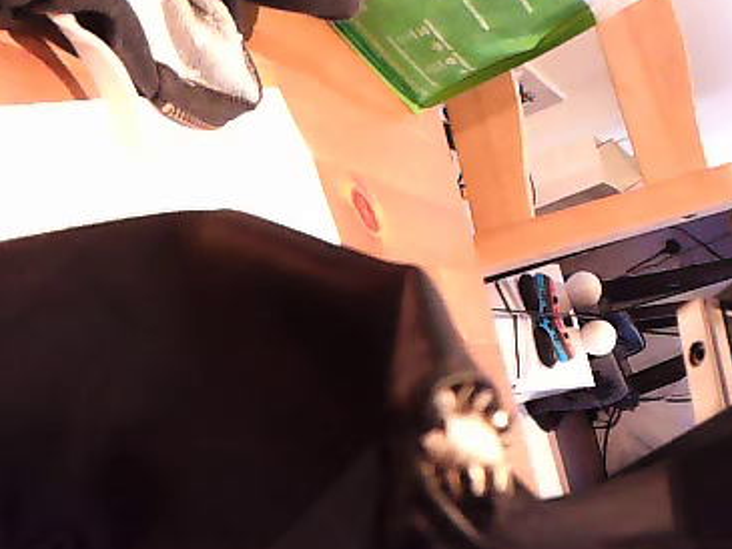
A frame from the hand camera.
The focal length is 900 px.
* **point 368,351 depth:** 6.3 inches
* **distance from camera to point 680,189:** 25.7 inches
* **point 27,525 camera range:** 7.5 inches
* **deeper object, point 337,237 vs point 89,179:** Point 337,237
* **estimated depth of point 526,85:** 59.0 inches
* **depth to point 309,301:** 6.6 inches
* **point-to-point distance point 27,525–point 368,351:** 3.3 inches
